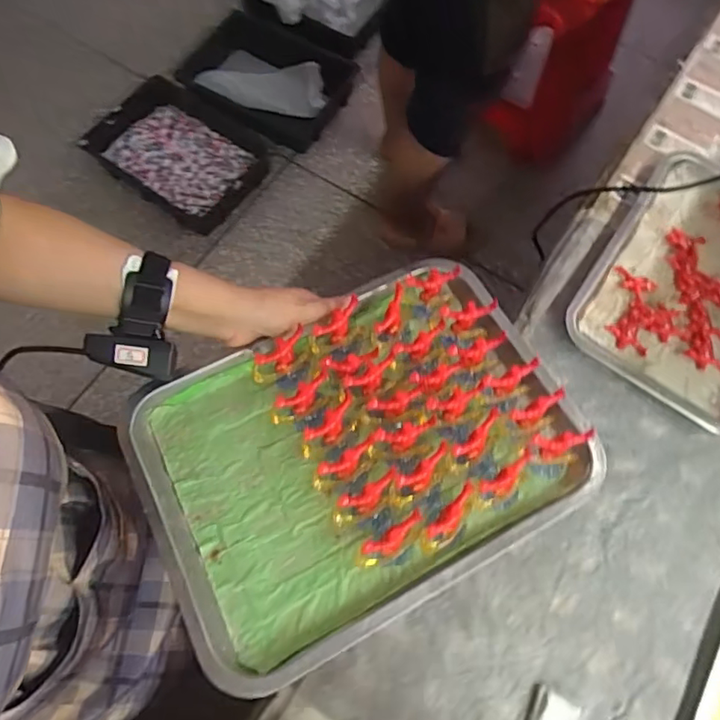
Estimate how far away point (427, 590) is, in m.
0.437
